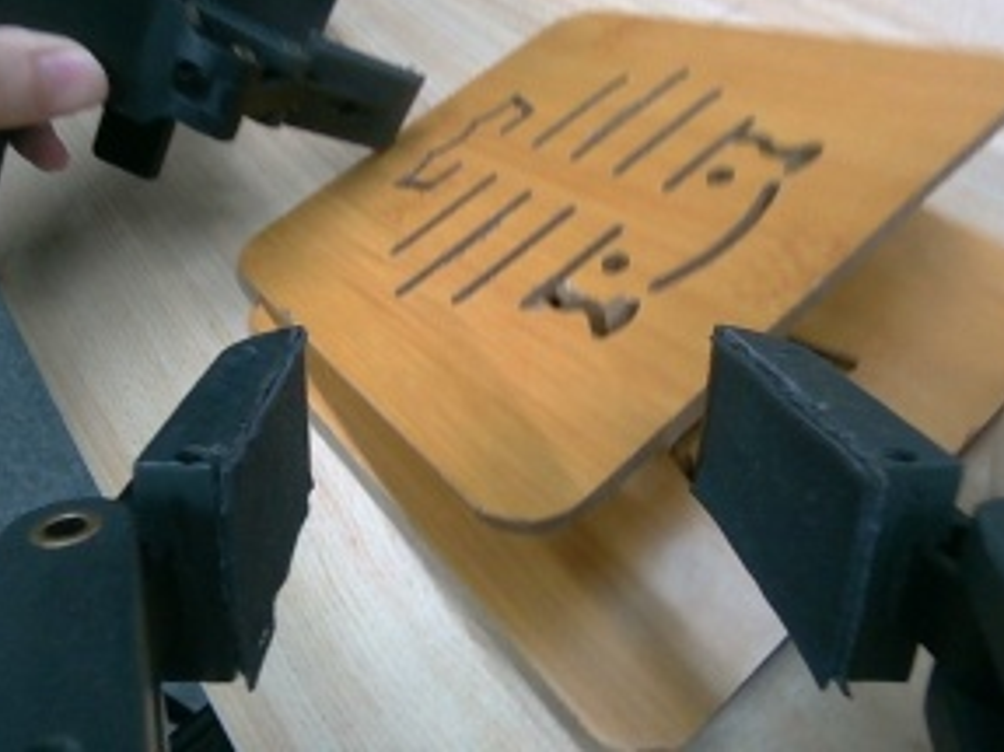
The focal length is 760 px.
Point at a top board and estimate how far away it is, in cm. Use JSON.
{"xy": [631, 246], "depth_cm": 15.5}
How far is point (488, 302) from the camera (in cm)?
16.1
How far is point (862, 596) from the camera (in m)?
0.070
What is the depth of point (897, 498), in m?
0.067
